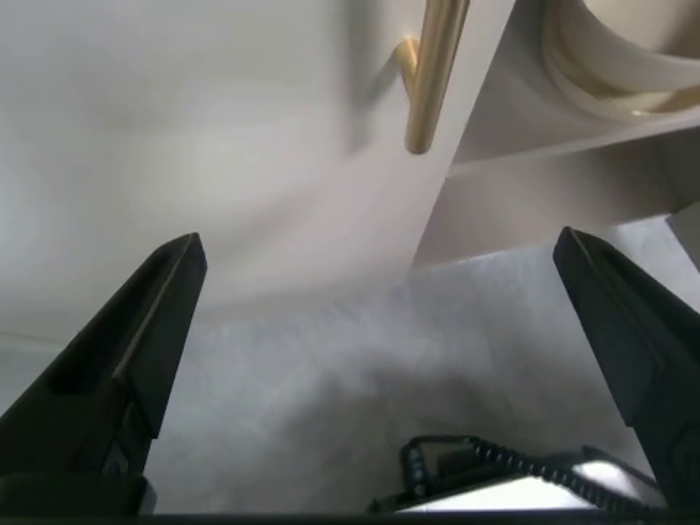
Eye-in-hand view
Which is closer to the camera if you compare the surface at (461, 481) and the surface at (231, 486)?

When the surface at (461, 481) and the surface at (231, 486) are compared by distance to the camera, the closer is the surface at (461, 481).

closest to cam between the surface at (432, 232) and the surface at (662, 121)?

Between the surface at (432, 232) and the surface at (662, 121), the lens is nearest to the surface at (662, 121).

Find the real distance, not the image one, between the surface at (461, 481) and the surface at (436, 358). Measure in inches. No need to be exact.

The surface at (436, 358) lies at a distance from the surface at (461, 481) of about 11 inches.

Please report the distance between the lens and the surface at (454, 476). Measure in inches. No need to be exact.

Relative to the camera, the surface at (454, 476) sits at a depth of 19 inches.

Distance of the surface at (601, 495) relative to the surface at (231, 486) in inches? No need to be exact.

The Euclidean distance from the surface at (231, 486) to the surface at (601, 495) measures 20 inches.

how far away is the surface at (436, 358) from the camera in this shot
Measure in inches. No need to be exact.

The camera's distance to the surface at (436, 358) comes out to 30 inches.

Camera distance of the surface at (601, 495) in inches? No need to be exact.

In this image, the depth of the surface at (601, 495) is roughly 18 inches.

